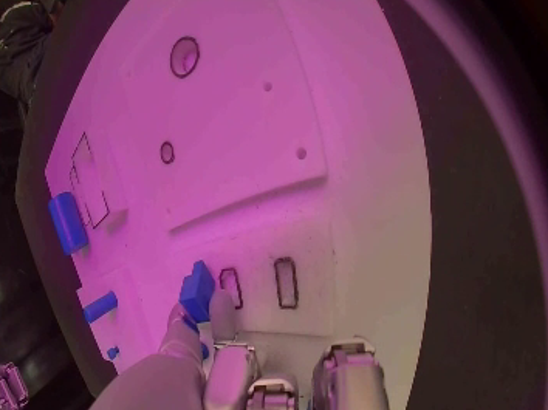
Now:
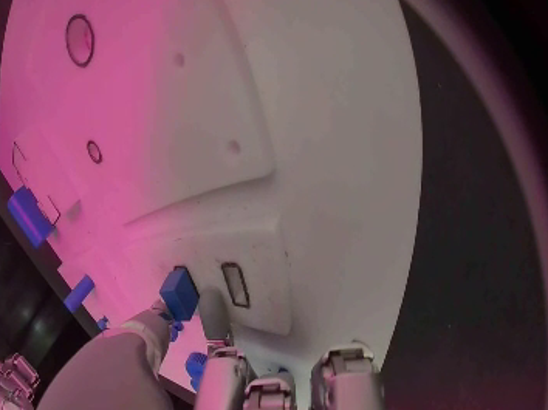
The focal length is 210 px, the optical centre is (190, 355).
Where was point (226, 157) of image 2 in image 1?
[294, 160]
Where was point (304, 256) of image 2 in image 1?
[348, 251]
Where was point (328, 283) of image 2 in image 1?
[368, 277]
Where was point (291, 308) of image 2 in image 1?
[334, 310]
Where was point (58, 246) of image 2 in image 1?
[84, 265]
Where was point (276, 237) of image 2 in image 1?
[327, 231]
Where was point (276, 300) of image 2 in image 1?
[323, 296]
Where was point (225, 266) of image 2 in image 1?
[278, 263]
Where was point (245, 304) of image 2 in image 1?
[292, 304]
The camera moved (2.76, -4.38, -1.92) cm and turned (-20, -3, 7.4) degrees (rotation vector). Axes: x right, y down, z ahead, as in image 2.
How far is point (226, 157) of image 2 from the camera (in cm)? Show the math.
In image 1: (294, 160)
Lens distortion: too large to triangulate
Depth by eye ≈ 6.2 cm
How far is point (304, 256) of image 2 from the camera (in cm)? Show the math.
In image 1: (348, 251)
Lens distortion: too large to triangulate
Depth by eye ≈ 7.8 cm
